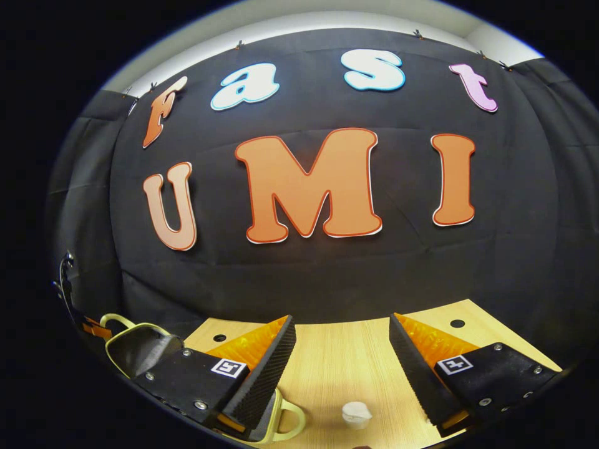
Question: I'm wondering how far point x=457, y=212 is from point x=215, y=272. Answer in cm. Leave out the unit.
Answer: 74.1

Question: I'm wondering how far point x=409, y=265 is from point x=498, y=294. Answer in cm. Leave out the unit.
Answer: 48.6

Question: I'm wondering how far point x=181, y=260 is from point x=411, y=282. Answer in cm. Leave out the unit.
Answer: 73.1

